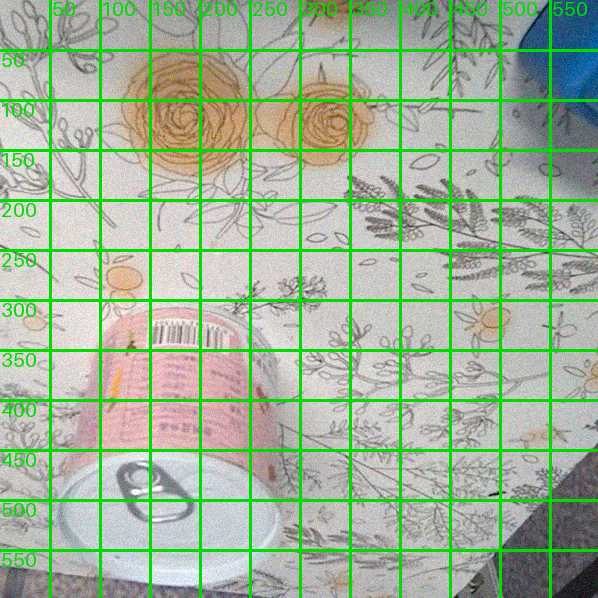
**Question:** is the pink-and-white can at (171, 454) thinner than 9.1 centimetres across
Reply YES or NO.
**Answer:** YES

